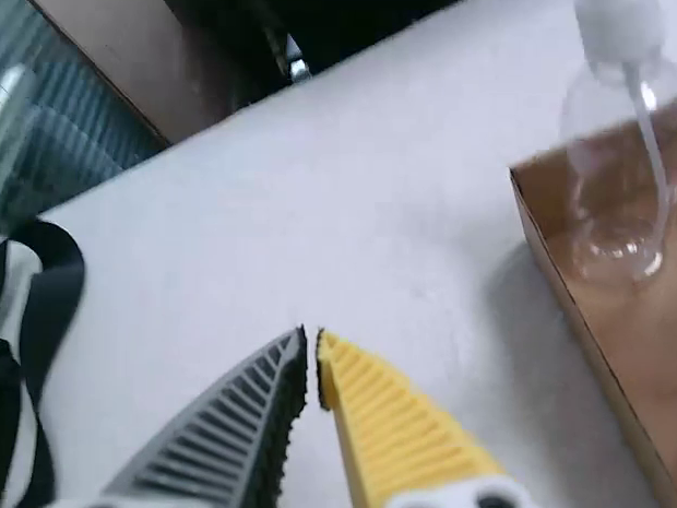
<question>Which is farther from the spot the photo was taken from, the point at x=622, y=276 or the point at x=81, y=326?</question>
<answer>The point at x=81, y=326 is more distant.</answer>
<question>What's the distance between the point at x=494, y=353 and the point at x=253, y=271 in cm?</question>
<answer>About 14.4 cm.</answer>
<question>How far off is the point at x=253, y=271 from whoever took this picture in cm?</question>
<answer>Looks like 30.0 cm.</answer>
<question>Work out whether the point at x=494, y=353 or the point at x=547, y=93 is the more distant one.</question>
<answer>Looks like the point at x=547, y=93.</answer>
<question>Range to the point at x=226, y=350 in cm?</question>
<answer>Maybe 27.9 cm.</answer>
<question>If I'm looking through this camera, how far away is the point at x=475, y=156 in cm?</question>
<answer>I'd estimate 29.1 cm.</answer>
